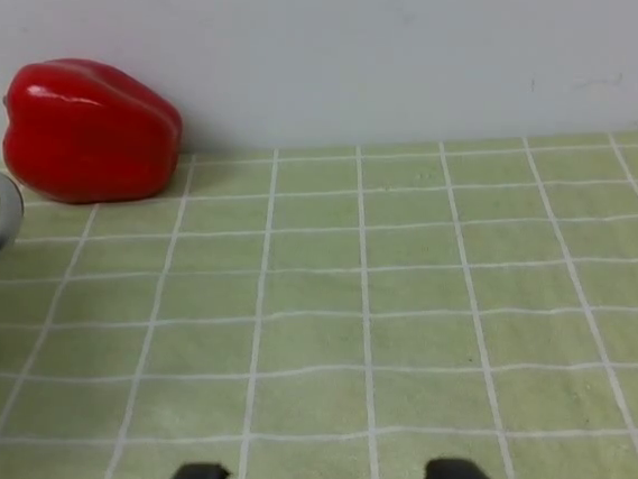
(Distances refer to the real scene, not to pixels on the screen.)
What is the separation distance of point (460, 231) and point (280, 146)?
136 mm

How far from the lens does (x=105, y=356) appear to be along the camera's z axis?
0.428 meters

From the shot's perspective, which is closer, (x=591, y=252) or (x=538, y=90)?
(x=591, y=252)

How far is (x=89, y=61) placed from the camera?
554mm

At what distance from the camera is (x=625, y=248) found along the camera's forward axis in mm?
472

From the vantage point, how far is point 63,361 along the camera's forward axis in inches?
16.72

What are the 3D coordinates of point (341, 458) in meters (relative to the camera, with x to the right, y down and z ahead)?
(0.008, 0.079, 0.364)

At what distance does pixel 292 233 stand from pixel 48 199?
144 mm

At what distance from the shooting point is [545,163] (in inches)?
21.68

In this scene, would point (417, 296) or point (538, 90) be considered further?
point (538, 90)

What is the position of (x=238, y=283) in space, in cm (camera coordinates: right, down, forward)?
(-3.7, 2.0, 47.0)

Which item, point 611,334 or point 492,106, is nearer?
point 611,334

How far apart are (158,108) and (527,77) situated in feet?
0.652

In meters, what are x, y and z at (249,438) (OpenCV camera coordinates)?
(-0.026, 0.074, 0.376)

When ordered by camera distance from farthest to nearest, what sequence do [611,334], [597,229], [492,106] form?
[492,106] → [597,229] → [611,334]

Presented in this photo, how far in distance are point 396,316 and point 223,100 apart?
0.191 meters

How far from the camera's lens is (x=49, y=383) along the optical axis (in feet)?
1.354

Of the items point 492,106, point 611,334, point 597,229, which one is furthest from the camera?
point 492,106

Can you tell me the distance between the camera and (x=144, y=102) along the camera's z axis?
20.75 inches

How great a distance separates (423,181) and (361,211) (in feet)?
0.142

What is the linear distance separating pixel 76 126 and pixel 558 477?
297mm

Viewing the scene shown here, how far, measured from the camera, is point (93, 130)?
0.515 m

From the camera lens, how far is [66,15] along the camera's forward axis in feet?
1.770
